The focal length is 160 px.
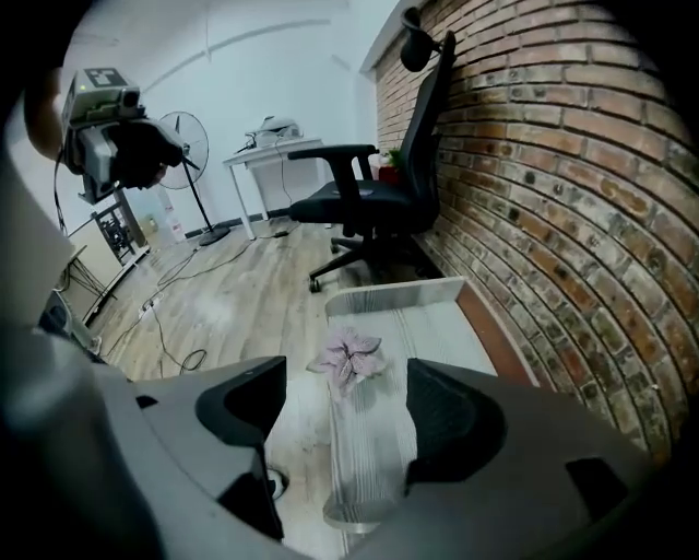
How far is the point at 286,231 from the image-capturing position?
4.946 ft

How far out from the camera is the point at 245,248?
4.449ft

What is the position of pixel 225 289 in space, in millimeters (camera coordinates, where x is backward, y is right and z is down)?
(-947, -804, 73)

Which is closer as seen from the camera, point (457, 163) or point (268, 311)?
point (457, 163)

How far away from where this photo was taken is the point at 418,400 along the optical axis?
0.224ft

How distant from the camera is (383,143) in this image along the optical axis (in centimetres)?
121.4

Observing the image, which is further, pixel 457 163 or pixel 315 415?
pixel 457 163

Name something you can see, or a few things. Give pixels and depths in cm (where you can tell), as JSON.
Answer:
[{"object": "pale tabletop", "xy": [376, 448]}, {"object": "flower", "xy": [347, 358], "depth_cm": 19.6}, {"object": "white desk", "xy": [273, 148], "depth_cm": 98.2}, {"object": "fan", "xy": [185, 136]}]

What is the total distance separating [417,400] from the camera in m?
0.07

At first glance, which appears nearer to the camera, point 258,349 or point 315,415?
point 315,415

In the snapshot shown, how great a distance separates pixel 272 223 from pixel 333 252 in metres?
1.05

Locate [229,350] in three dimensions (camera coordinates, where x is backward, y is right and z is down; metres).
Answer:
(-0.628, -0.537, 0.331)

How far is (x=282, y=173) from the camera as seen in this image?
1568 mm

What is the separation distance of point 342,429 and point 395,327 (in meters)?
0.20

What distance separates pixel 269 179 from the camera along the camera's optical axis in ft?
5.23

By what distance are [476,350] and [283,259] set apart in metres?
1.19

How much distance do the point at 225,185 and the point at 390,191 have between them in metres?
2.00

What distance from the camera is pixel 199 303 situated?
85.4cm
